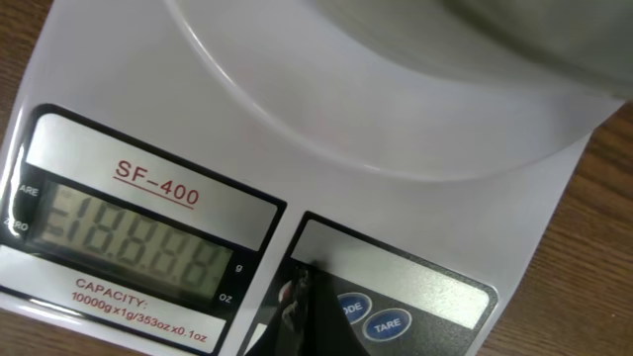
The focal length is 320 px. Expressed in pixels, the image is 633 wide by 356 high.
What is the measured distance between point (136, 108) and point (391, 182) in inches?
2.81

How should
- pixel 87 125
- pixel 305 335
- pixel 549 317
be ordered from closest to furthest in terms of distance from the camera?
pixel 305 335 → pixel 87 125 → pixel 549 317

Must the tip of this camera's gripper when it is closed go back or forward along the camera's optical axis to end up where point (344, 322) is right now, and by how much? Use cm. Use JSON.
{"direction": "back", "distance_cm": 2.9}

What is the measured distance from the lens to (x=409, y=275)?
0.324 ft

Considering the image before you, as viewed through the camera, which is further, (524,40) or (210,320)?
(210,320)

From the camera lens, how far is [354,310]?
100 mm

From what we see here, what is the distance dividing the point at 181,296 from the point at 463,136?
9.0 cm

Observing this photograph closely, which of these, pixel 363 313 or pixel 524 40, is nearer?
pixel 524 40

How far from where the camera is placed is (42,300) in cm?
9.1

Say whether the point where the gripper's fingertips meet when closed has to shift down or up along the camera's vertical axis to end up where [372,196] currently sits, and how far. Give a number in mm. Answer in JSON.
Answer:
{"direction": "up", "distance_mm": 29}

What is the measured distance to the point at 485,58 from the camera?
7.5cm

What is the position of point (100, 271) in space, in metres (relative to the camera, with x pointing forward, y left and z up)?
(0.091, 0.062, -0.027)

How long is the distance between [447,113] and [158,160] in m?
0.075

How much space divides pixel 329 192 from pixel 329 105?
0.026 meters

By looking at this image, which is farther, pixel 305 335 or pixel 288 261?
pixel 288 261

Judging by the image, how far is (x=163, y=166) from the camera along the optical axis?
8.6 centimetres

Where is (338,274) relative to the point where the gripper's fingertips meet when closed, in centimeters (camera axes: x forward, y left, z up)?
(0.2, -0.7, 0.5)

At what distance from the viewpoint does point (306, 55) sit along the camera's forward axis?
7.3cm

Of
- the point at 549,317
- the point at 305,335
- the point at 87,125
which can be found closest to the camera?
the point at 305,335

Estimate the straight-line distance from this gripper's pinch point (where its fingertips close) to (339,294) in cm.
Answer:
0.9

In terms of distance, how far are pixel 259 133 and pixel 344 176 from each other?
0.026 meters

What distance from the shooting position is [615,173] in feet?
0.422

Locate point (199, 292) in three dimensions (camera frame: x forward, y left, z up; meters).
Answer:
(0.095, 0.035, -0.034)

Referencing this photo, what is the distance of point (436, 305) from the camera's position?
0.333ft

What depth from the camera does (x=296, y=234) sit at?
0.305 ft

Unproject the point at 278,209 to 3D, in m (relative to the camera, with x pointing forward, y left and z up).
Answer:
(0.091, 0.011, -0.009)
